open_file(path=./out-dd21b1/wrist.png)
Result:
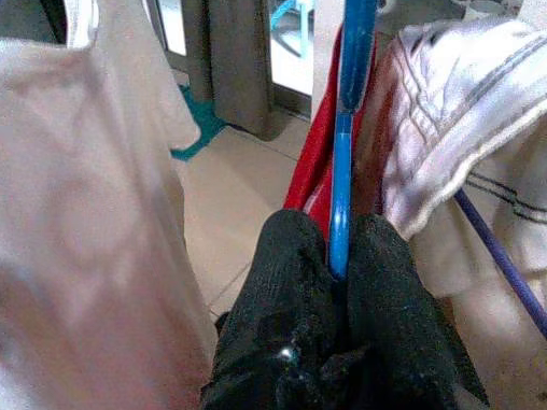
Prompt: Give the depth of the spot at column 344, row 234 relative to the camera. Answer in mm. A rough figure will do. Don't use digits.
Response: eighty-one millimetres

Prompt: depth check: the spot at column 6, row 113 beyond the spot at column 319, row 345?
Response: yes

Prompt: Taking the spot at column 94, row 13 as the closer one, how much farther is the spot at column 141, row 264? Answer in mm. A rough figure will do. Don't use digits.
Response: sixty-two millimetres

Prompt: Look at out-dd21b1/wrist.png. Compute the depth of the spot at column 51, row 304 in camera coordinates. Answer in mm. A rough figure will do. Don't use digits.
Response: two hundred forty-two millimetres

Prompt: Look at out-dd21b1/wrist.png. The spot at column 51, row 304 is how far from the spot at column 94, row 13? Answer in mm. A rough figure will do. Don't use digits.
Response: one hundred ninety-one millimetres

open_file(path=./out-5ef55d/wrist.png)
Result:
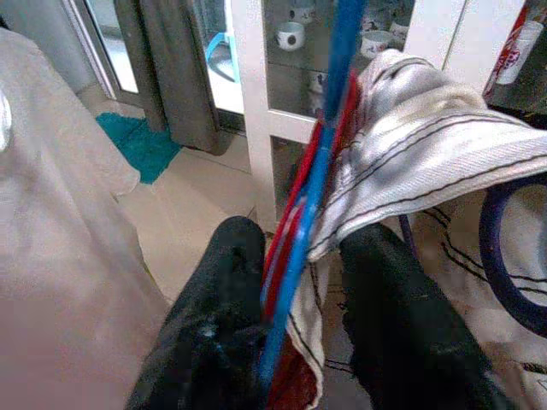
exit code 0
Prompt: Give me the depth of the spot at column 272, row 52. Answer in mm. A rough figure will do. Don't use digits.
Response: six hundred fifty-nine millimetres

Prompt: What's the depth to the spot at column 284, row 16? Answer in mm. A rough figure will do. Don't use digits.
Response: six hundred forty-four millimetres

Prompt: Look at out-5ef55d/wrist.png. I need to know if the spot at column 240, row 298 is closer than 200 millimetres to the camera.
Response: yes

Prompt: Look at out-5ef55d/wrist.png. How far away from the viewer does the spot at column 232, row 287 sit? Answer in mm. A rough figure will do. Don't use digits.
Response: sixty-eight millimetres

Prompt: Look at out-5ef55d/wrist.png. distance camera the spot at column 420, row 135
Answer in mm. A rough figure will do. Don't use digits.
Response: ninety-four millimetres

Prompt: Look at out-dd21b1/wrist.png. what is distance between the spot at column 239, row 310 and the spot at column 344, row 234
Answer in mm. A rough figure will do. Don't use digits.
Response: twenty-five millimetres

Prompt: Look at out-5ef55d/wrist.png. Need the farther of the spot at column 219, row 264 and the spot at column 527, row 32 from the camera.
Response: the spot at column 527, row 32

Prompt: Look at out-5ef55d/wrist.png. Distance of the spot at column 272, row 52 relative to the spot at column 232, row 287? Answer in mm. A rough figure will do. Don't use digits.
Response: six hundred sixty-three millimetres

